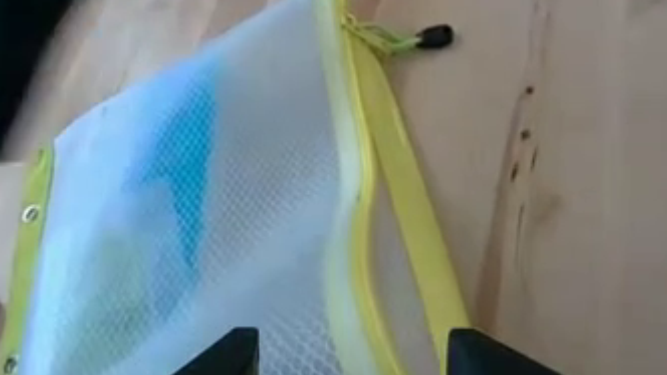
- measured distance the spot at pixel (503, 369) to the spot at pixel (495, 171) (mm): 212
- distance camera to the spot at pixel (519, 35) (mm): 337
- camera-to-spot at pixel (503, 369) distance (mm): 88
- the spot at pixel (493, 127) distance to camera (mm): 307
